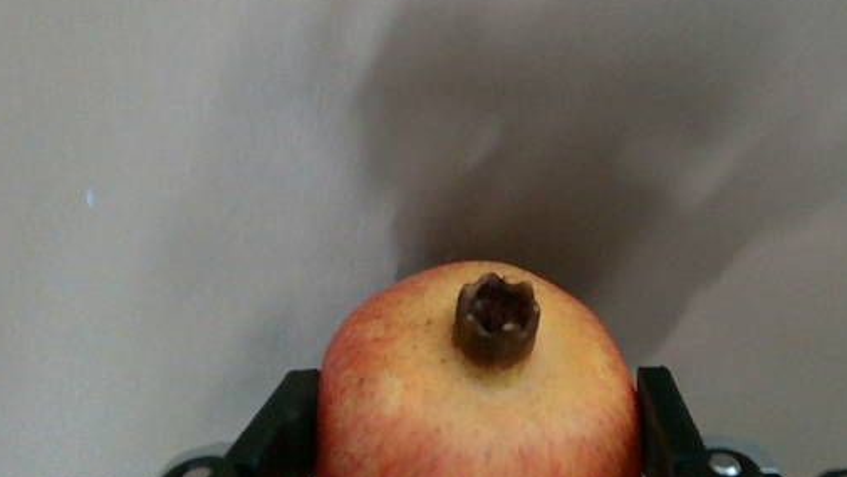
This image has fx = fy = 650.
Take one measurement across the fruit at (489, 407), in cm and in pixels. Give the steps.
Actual span ≈ 6.5 cm
Endpoints: (319, 407), (636, 407)
Apparent span = 636 - 319 = 317 px
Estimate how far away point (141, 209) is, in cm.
17.4
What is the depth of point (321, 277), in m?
0.18
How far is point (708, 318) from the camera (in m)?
0.18
